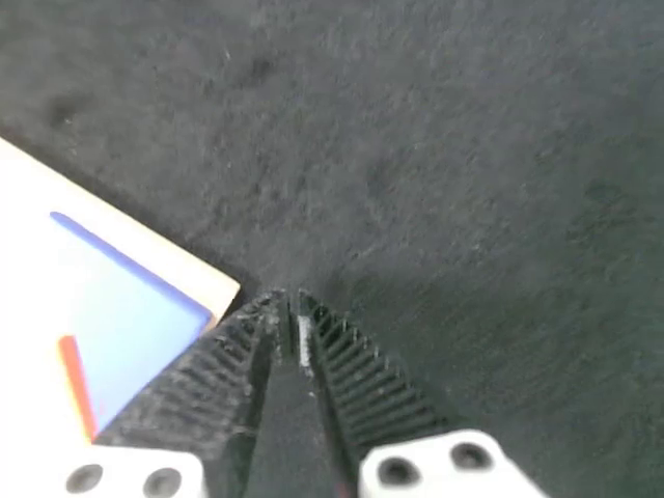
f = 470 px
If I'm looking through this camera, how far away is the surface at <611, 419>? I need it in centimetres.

15.0

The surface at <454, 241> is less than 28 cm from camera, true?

Yes

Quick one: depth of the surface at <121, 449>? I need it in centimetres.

7.7

